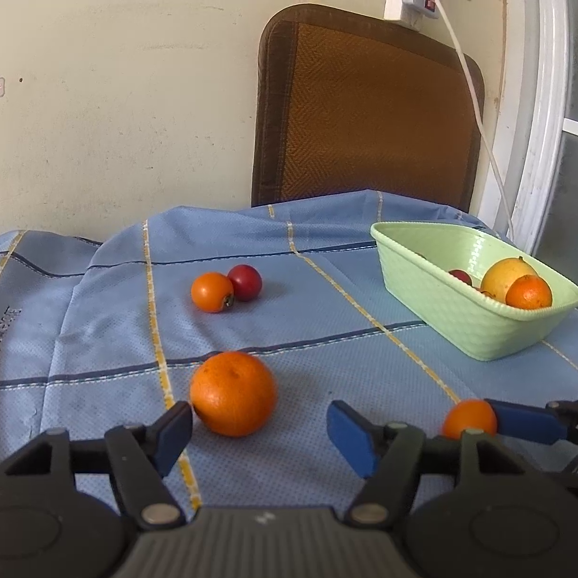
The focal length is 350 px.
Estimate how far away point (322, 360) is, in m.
0.21
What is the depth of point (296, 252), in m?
0.36
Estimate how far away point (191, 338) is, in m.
0.22
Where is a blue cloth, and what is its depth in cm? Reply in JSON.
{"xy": [38, 336], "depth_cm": 20.9}
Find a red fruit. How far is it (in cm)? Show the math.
Position in the image: (246, 281)
Opposite edges: (239, 264), (252, 299)
Size in the image = sqrt((252 - 239)^2 + (299 - 264)^2) = 37 px
Real size: about 2.8 cm
Depth = focal length * real size / size in the image = 350 * 2.8 / 37 = 26.5 cm
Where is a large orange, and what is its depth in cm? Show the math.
Position in the image: (233, 390)
Opposite edges: (203, 363), (264, 424)
Size in the image = sqrt((264 - 203)^2 + (424 - 363)^2) = 86 px
Real size: about 3.8 cm
Depth = focal length * real size / size in the image = 350 * 3.8 / 86 = 15.5 cm
